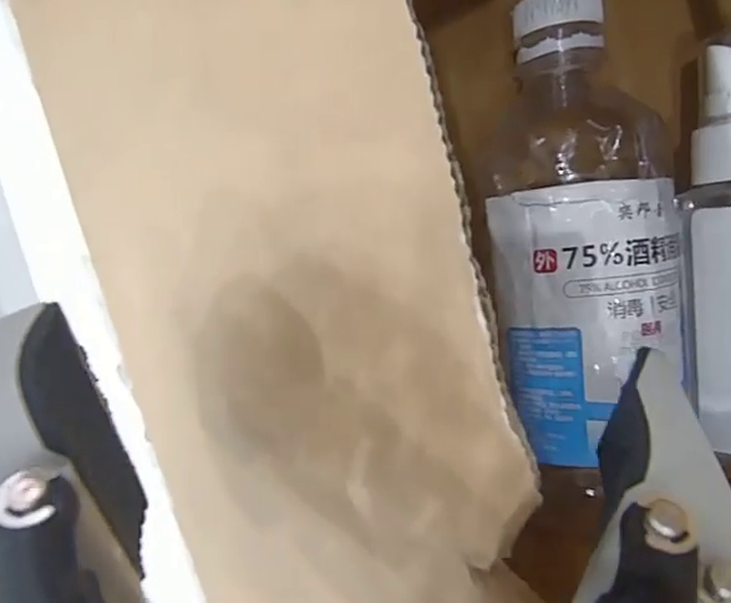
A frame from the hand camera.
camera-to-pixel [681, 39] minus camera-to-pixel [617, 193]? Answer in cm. 4.2 cm
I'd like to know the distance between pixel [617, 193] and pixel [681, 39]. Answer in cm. 8.7 cm
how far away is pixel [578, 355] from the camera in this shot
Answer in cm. 19.0 cm
